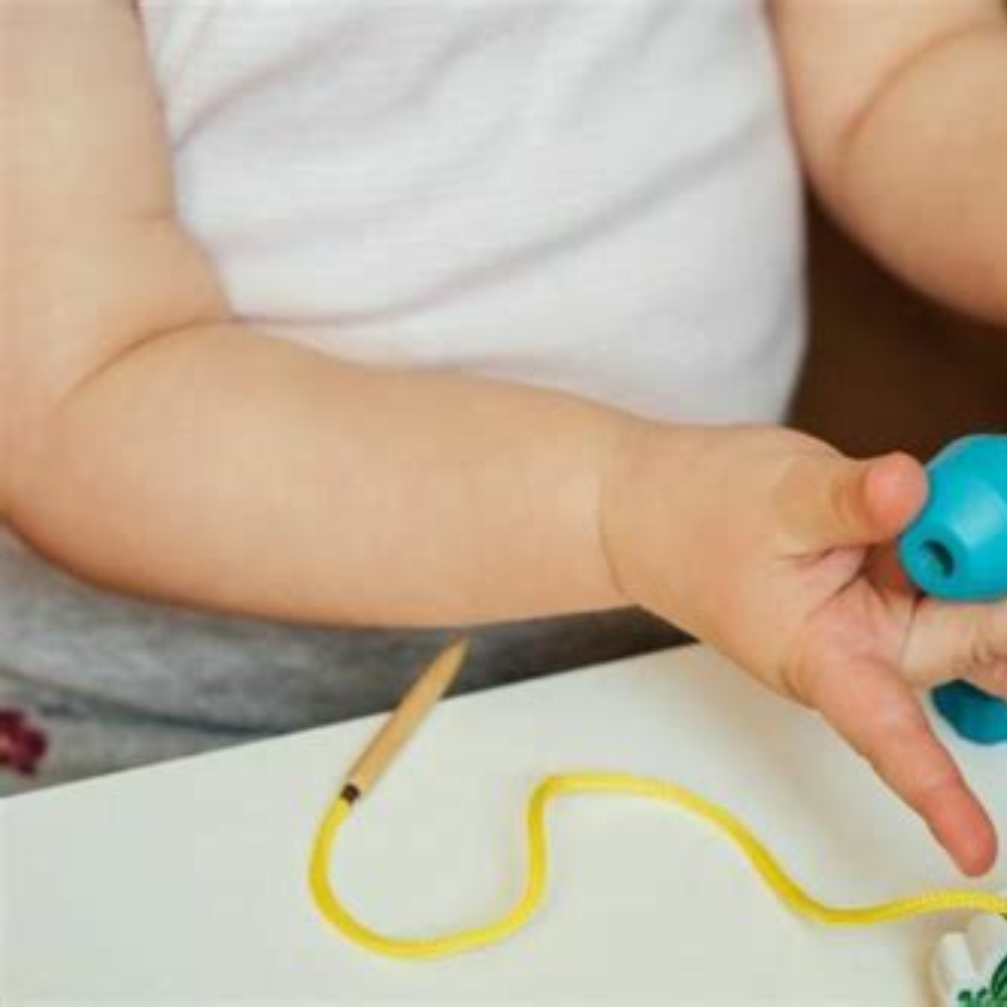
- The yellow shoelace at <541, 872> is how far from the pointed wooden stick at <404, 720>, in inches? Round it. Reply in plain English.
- Just about 2 in.
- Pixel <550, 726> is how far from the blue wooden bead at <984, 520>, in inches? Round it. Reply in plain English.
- Just about 4 in.
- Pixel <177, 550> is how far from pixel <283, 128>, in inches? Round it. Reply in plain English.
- Just about 4 in.
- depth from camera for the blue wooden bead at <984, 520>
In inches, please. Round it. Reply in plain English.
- Around 22 in.
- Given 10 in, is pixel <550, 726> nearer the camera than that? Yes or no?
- No
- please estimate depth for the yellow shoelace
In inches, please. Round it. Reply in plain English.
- I'd estimate 22 in.
